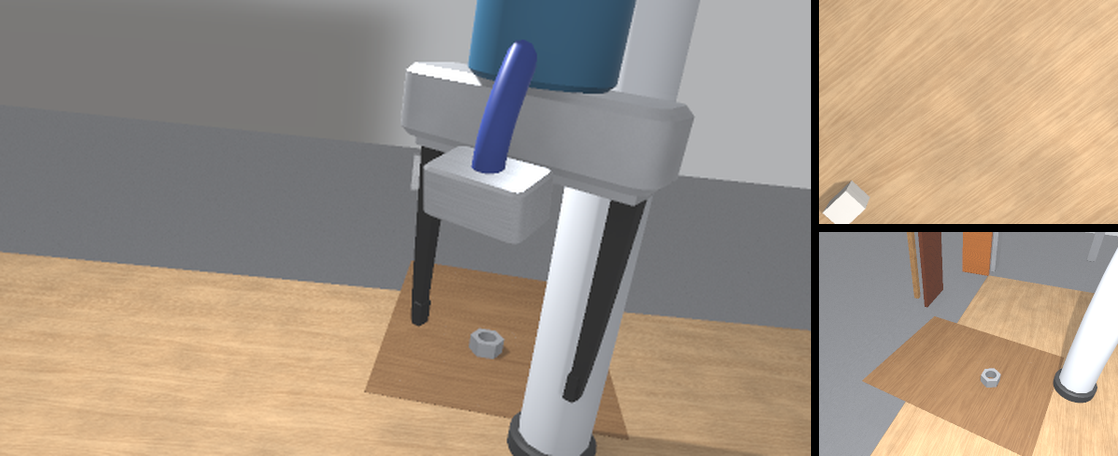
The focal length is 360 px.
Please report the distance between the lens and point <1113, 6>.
~0.339 meters

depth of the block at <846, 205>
~0.341 meters

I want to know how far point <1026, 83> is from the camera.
~0.350 meters

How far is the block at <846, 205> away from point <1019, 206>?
~0.173 meters

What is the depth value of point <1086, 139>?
~0.369 meters

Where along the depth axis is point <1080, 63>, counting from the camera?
~0.350 meters

